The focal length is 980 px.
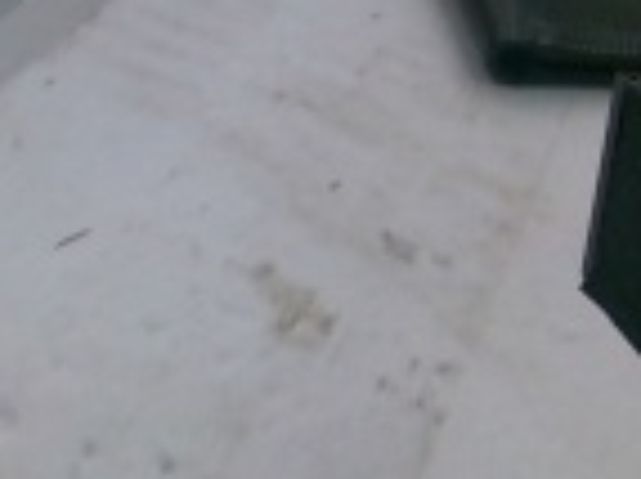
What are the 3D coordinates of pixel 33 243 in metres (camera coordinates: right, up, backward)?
(-0.060, -0.001, -0.200)

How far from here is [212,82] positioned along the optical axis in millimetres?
243

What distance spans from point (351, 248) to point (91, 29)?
0.091 metres

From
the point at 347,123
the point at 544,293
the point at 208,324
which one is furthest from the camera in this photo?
the point at 347,123

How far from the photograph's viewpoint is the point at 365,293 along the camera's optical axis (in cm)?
21.2

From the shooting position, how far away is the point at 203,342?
0.639 ft

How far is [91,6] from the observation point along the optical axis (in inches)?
9.91

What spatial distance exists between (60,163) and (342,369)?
0.252 ft

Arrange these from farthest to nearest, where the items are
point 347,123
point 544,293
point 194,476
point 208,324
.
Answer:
point 347,123 > point 544,293 > point 208,324 > point 194,476

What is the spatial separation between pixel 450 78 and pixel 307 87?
0.040 metres

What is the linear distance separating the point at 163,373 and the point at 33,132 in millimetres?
69

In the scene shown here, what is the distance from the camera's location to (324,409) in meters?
0.192

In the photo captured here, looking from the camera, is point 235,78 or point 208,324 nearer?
point 208,324

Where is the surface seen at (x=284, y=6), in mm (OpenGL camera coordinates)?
(-10, 65, -269)

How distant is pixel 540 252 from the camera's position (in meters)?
0.231

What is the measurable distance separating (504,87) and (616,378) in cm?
8.7

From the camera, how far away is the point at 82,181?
0.213m

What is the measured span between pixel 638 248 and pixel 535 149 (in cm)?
15.3

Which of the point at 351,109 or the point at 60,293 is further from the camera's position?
the point at 351,109

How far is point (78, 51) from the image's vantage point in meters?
0.239

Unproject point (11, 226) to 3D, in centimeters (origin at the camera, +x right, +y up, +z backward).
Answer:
(-6.6, 0.3, -20.1)

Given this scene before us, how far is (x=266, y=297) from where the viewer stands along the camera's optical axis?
0.205 m
